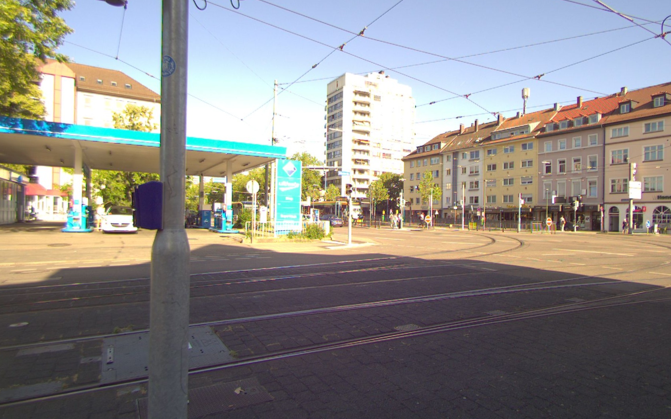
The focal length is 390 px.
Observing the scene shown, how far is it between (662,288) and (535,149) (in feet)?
206

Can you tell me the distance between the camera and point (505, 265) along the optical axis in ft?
33.8

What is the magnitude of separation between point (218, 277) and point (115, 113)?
170ft

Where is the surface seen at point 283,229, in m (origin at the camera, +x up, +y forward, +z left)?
(-0.95, 19.52, 2.59)

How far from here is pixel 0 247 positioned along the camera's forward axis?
13706mm

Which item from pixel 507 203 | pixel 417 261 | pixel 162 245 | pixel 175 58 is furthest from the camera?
pixel 507 203

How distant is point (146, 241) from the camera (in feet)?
54.3

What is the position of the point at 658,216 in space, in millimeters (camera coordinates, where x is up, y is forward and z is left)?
(-822, 48784, -40734)

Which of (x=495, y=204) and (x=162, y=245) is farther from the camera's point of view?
(x=495, y=204)

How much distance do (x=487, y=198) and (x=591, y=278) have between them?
6657 centimetres

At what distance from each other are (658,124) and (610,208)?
12.0 metres

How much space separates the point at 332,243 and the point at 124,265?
9.31 m

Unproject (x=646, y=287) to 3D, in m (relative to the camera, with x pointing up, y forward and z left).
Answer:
(-1.46, 7.55, -6.07)

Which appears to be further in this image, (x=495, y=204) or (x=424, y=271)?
(x=495, y=204)

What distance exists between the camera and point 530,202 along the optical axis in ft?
209

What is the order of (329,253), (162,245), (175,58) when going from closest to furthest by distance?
(175,58) → (329,253) → (162,245)

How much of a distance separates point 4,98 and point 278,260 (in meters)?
49.3

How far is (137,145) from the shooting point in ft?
73.0

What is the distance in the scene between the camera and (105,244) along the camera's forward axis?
1502 cm

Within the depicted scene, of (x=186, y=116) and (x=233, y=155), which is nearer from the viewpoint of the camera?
(x=186, y=116)

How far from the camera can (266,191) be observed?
33.8 m

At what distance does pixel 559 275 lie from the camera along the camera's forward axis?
8.93 m

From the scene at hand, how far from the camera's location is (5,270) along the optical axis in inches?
366
